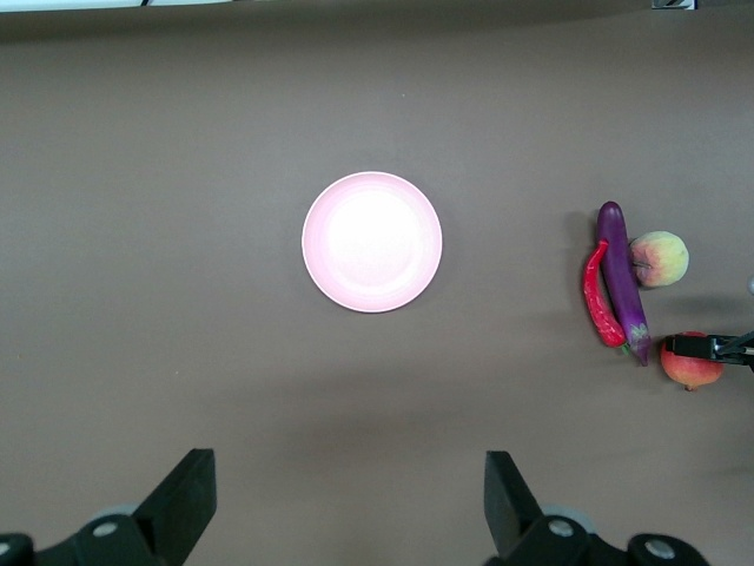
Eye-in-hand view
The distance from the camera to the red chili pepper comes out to 66.8cm.
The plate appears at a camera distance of 65.9cm.
